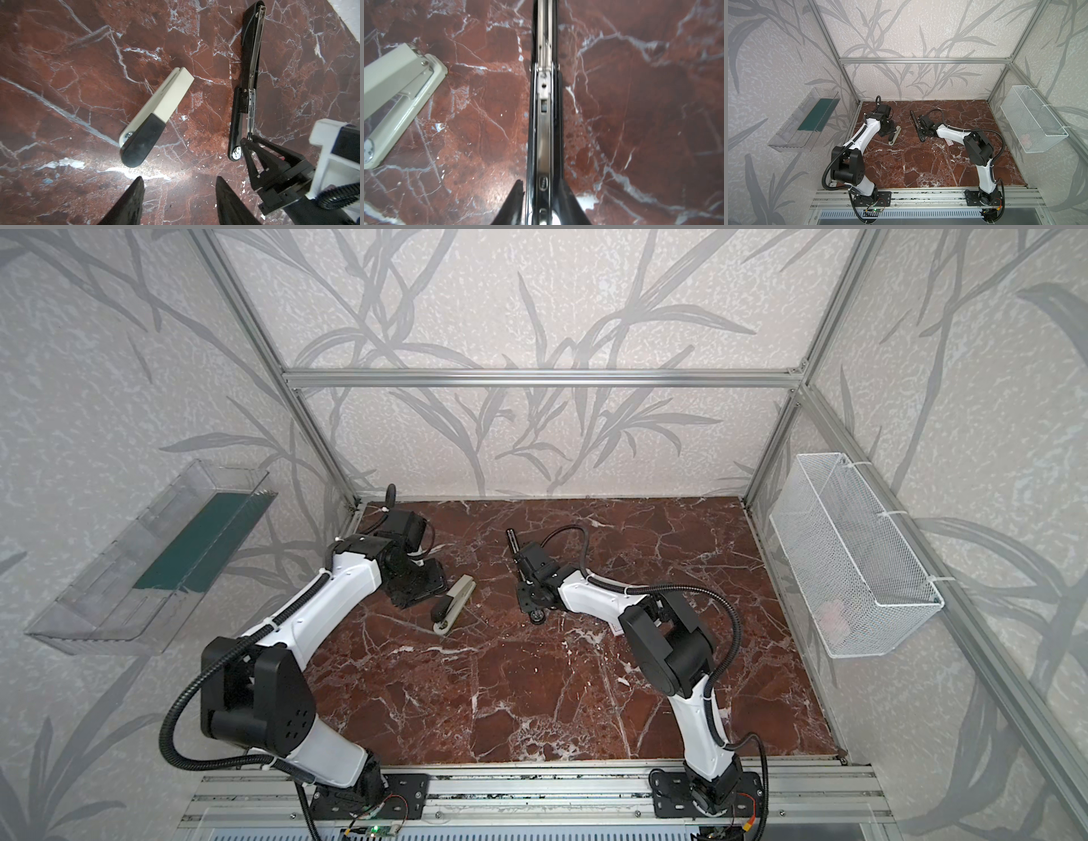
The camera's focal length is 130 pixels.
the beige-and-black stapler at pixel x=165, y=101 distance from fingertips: 10.0 centimeters.
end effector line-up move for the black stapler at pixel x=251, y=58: 13.5 centimeters right, 6.6 centimeters up.
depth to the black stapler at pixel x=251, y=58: 23.1 centimeters.
